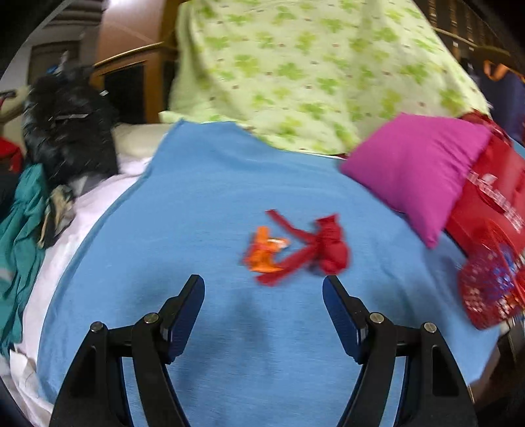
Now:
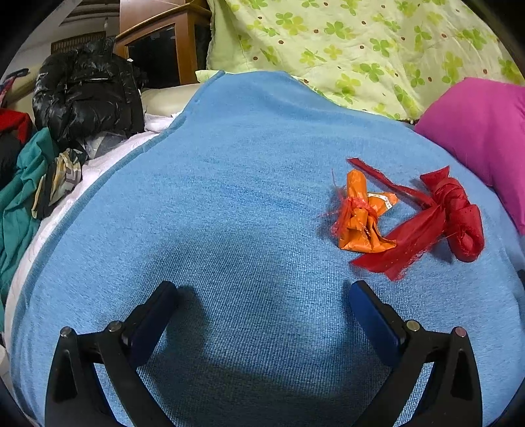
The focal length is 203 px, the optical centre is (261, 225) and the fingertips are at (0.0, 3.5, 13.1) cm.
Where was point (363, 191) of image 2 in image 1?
[264, 239]
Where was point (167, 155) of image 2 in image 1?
[143, 203]
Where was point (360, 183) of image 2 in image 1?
[263, 234]
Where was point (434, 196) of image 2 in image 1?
[318, 236]
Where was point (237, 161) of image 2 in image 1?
[191, 211]
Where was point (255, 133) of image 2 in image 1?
[205, 186]
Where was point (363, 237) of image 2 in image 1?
[261, 265]
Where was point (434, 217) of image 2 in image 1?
[313, 250]
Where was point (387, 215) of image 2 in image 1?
[282, 250]
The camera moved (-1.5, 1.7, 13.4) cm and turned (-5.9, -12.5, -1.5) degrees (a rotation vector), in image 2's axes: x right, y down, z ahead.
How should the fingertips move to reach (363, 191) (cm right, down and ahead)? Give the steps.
In image 1: (264, 239)
Lens distortion: too large to triangulate
Estimated depth ≈ 14.3 cm
Right of the camera ≈ 8.0 cm
Down from the camera ≈ -2.6 cm
Offset = (right, down, depth) - fingertips = (8.0, -2.6, 14.3) - (0.0, 3.5, 13.1) = (8.0, -6.1, 1.2) cm
Between the fingers? no
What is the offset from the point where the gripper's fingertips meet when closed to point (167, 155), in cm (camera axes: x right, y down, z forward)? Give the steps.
In image 1: (143, 203)
Lens distortion: too large to triangulate
Estimated depth ≈ 24.8 cm
Right of the camera ≈ -13.1 cm
Down from the camera ≈ -9.6 cm
Offset = (right, down, depth) - fingertips = (-13.1, -9.6, 24.8) - (0.0, 3.5, 13.1) = (-13.1, -13.1, 11.7) cm
Between the fingers? no
